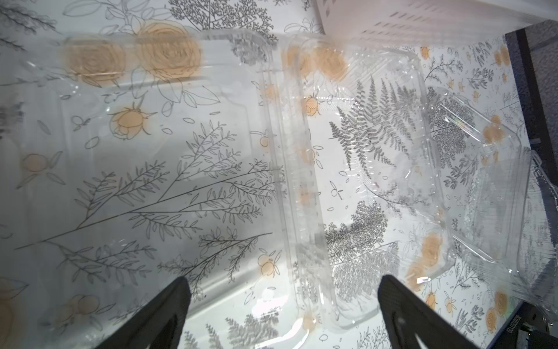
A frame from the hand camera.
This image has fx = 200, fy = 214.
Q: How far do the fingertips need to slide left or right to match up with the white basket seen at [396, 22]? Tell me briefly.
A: Something like 94 mm to the right.
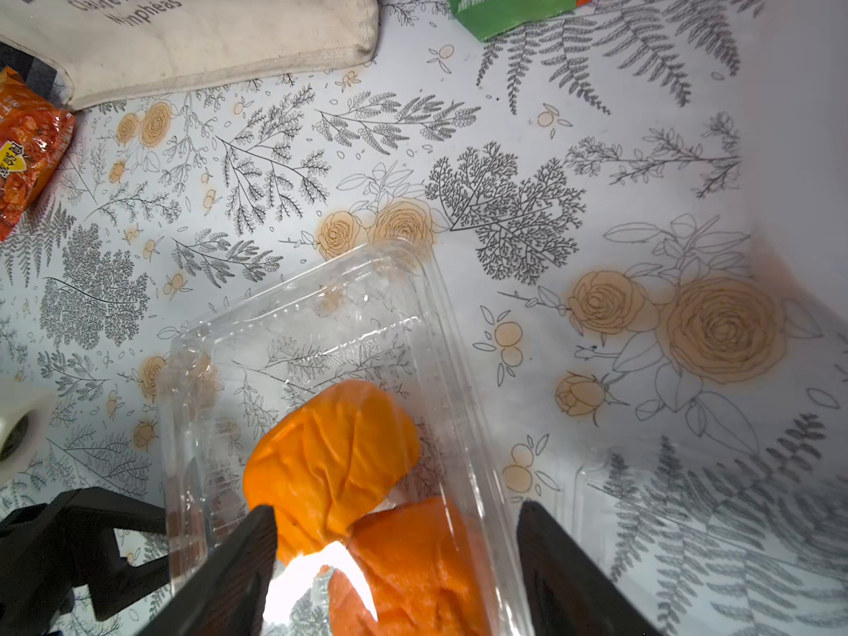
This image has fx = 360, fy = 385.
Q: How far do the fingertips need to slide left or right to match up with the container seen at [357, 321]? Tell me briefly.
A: Something like 21 mm to the left.
